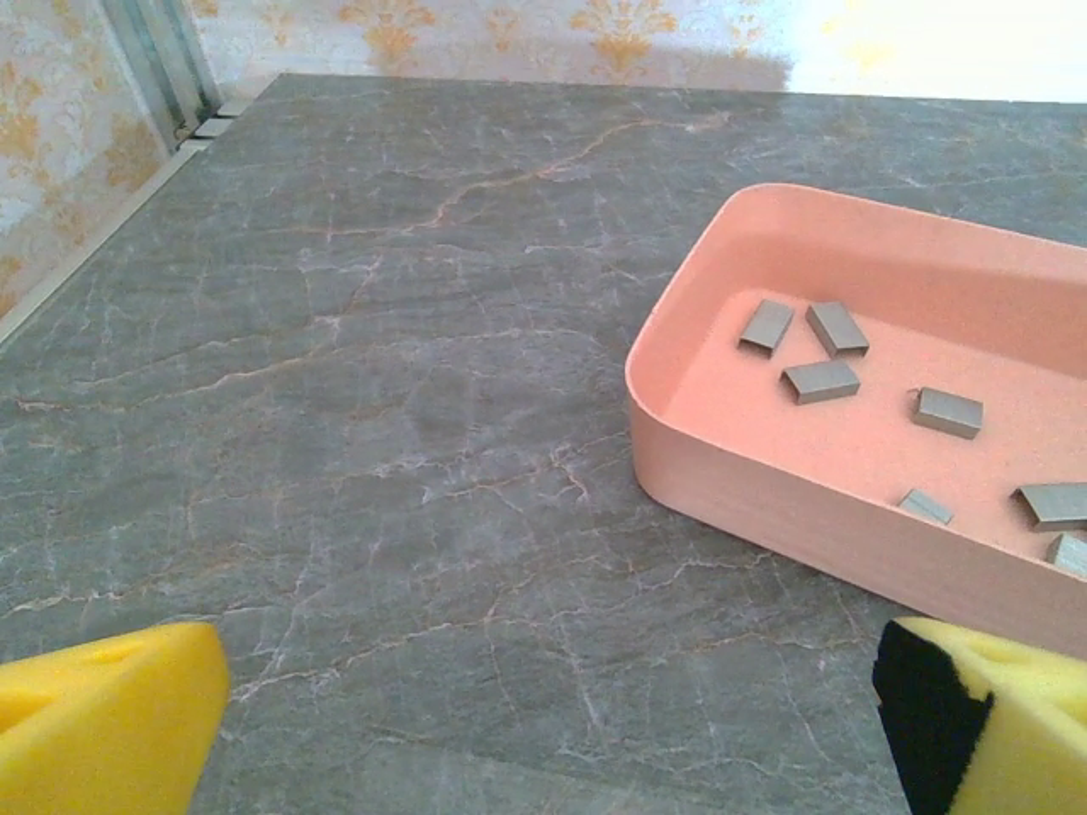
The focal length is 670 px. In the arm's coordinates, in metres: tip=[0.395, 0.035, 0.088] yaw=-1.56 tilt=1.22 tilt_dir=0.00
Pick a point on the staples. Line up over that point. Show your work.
Staples: at (821, 377)
Going straight down, the gripper lands at: (541, 802)
Error right in the picture: about 0.096 m
Error up in the picture: about 0.127 m
Picture right, in the arm's axes = (cos(yaw), sin(yaw)) = (cos(-1.56), sin(-1.56)) = (0.011, -1.000)
Picture up, in the arm's axes = (-sin(yaw), cos(yaw)) = (1.000, 0.011)
Move = error right * picture right + error up * picture up = 0.096 * (0.011, -1.000) + 0.127 * (1.000, 0.011) = (0.128, -0.095) m
Goal = tip + move = (0.395, 0.035) + (0.128, -0.095) = (0.523, -0.060) m
Length of the move = sqrt(0.128^2 + (-0.095)^2) = 0.159 m
Already lined up (within 0.02 m)? 0.159 >= 0.02, so no
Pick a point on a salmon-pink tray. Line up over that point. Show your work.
Salmon-pink tray: at (748, 493)
Going straight down, the gripper lands at: (541, 802)
Error right in the picture: about 0.054 m
Error up in the picture: about 0.063 m
Picture right, in the arm's axes = (cos(yaw), sin(yaw)) = (cos(-1.56), sin(-1.56)) = (0.011, -1.000)
Picture up, in the arm's axes = (-sin(yaw), cos(yaw)) = (1.000, 0.011)
Move = error right * picture right + error up * picture up = 0.054 * (0.011, -1.000) + 0.063 * (1.000, 0.011) = (0.064, -0.053) m
Goal = tip + move = (0.395, 0.035) + (0.064, -0.053) = (0.459, -0.018) m
Length of the move = sqrt(0.064^2 + (-0.053)^2) = 0.083 m
Already lined up (within 0.02 m)? 0.083 >= 0.02, so no
